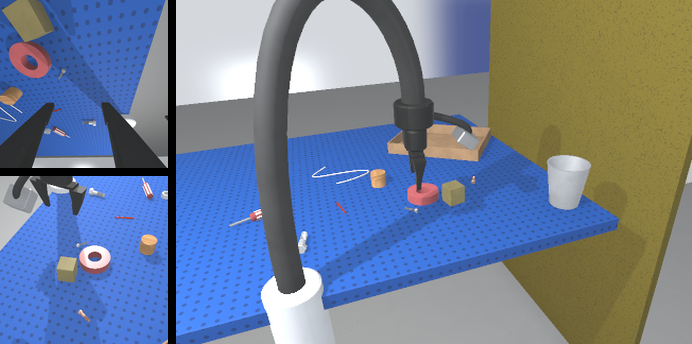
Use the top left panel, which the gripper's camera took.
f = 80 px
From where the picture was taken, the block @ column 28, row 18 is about 0.10 m away.
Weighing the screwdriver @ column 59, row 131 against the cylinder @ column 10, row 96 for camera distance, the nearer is the cylinder.
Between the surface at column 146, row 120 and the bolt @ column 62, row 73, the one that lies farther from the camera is the surface at column 146, row 120.
